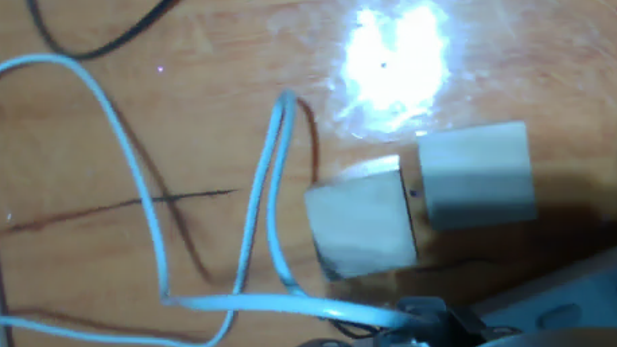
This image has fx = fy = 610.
Which is farther out, pixel <30, 145> or pixel <583, 140>? Pixel <30, 145>
Along the viewing direction, how far away is pixel <562, 105>? 32.6 cm
Pixel <130, 43> is how far from the camera? 36.4 cm
Using depth, how far is pixel <182, 36> from pixel <562, 105>? 21.7 cm
Less than 20 cm between the lens and pixel <73, 137>? Reply YES or NO. NO
I'd like the distance from the camera to pixel <422, 112>. 33.9 cm
camera to pixel <182, 36> distance pls 35.9 cm
